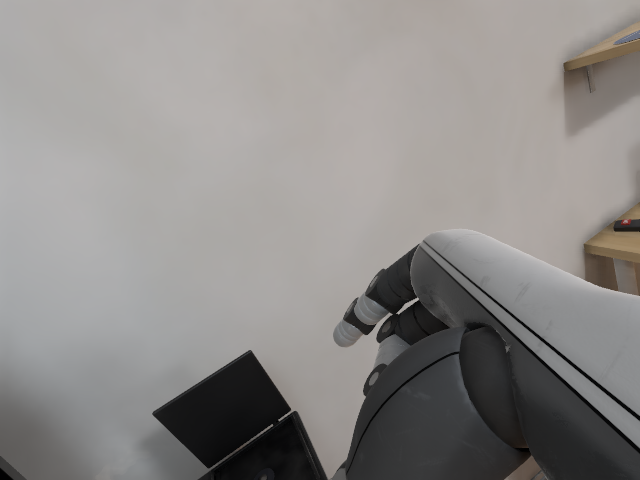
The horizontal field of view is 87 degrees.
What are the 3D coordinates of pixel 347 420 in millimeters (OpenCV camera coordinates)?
(62, 404, 759)

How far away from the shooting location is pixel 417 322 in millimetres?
199

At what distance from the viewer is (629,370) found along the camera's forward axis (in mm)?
65

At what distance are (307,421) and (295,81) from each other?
0.676 meters

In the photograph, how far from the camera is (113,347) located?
0.564 metres

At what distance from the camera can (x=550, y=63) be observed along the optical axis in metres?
0.783

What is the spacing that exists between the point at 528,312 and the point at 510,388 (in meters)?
0.020

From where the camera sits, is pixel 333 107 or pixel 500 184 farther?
pixel 500 184

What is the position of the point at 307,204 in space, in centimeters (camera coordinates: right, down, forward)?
(-2.4, -6.7, 63.8)

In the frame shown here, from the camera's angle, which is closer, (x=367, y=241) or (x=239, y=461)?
(x=239, y=461)

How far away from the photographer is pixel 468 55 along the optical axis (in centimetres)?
70.4

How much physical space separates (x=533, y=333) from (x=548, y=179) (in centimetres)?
93.8

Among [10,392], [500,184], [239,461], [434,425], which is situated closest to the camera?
[434,425]

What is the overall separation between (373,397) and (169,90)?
565 millimetres

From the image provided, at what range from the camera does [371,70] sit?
63.6cm

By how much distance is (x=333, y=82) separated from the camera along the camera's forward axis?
2.018 feet

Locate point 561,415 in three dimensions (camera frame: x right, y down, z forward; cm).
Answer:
(4.9, 3.6, 6.9)

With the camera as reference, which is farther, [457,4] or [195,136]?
[457,4]

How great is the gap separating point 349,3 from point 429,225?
45.3 cm

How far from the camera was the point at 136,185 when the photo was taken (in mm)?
535

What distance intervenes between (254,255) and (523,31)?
0.753 metres

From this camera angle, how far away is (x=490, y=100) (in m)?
0.743

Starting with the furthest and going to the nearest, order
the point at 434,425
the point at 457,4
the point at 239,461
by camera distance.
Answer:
the point at 457,4, the point at 239,461, the point at 434,425
